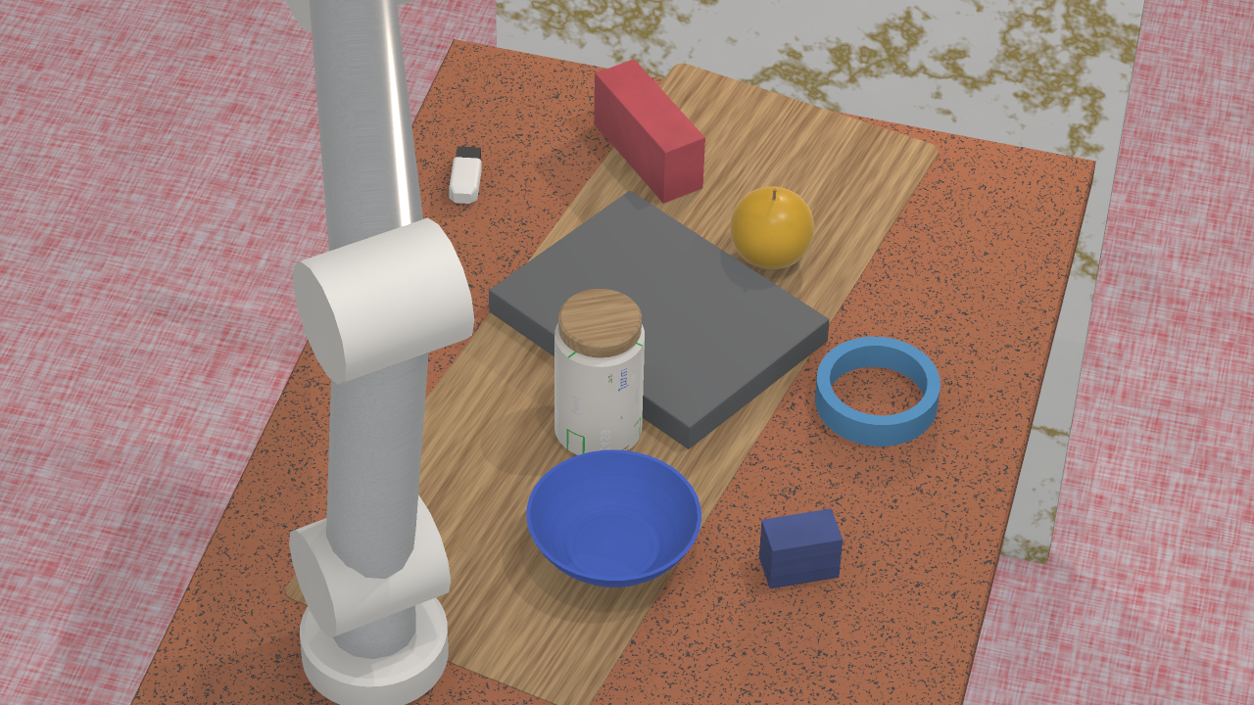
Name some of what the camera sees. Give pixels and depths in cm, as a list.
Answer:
- plug (465, 175): 261.9 cm
- jar (599, 372): 234.4 cm

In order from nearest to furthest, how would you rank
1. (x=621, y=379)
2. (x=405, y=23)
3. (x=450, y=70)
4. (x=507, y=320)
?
(x=621, y=379) → (x=507, y=320) → (x=450, y=70) → (x=405, y=23)

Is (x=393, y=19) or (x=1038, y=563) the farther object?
(x=1038, y=563)

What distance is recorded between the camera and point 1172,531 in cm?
331.5

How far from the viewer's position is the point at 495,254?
2579 millimetres

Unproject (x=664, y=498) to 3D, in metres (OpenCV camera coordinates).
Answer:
(0.028, 0.110, 2.365)

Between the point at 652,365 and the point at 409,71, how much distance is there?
1432 millimetres

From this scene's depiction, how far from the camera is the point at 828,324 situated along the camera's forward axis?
98.36 inches

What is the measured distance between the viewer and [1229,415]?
3.43 meters

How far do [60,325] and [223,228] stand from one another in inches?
9.12

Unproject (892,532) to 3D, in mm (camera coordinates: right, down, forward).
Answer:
(200, 135, 2373)

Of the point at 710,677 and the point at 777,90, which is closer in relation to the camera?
the point at 710,677

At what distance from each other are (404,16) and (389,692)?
178.9 centimetres

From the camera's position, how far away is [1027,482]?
3201mm

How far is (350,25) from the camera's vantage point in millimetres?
2175

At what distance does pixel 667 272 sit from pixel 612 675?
39.4 cm

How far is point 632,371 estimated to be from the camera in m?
2.36

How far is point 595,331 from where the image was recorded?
2337 mm
